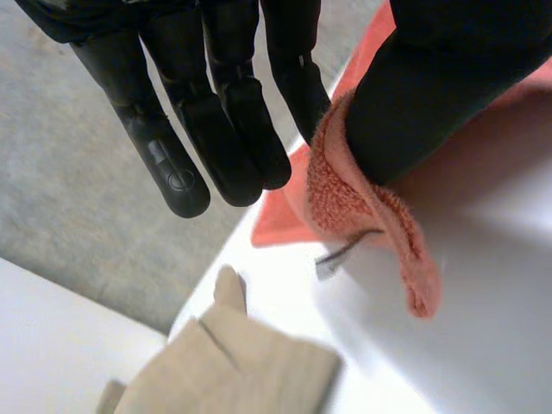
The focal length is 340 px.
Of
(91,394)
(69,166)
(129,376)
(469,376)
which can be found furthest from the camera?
(69,166)

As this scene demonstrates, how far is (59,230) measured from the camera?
551 millimetres

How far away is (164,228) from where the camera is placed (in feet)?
1.935

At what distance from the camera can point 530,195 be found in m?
0.153

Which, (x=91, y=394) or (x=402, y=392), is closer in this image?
(x=402, y=392)

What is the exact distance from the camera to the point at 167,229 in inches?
23.30

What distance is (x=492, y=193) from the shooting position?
0.169 meters

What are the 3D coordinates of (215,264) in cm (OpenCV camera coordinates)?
(-10.9, 9.6, 59.7)

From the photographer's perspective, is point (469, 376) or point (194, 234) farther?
point (194, 234)

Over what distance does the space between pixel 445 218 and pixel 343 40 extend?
516 mm

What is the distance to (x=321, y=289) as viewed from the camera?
0.848ft

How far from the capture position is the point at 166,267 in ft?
1.982

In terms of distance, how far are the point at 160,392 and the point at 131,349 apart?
0.304m

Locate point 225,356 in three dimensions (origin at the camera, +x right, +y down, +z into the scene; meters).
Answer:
(-0.041, 0.116, 0.266)

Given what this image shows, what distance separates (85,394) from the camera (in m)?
0.397

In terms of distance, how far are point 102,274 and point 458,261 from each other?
0.576 m

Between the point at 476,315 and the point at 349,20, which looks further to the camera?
the point at 349,20

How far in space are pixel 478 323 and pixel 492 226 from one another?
0.154ft

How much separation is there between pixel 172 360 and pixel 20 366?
0.234 m

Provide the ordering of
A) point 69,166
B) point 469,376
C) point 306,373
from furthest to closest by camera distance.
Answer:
1. point 69,166
2. point 306,373
3. point 469,376

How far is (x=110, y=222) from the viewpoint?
22.32 inches

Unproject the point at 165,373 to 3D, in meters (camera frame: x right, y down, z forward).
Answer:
(-0.092, 0.134, 0.277)

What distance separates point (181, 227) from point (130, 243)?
90mm
